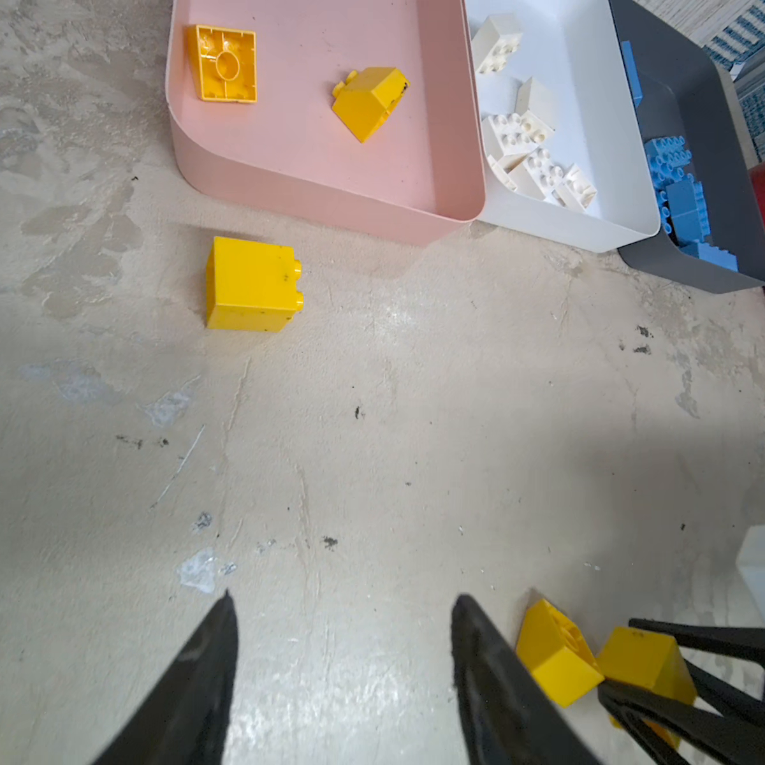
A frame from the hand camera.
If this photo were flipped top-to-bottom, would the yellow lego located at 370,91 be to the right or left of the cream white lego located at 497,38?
left
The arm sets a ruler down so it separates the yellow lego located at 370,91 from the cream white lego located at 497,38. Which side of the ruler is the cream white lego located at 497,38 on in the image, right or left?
right
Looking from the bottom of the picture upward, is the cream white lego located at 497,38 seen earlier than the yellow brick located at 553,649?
no
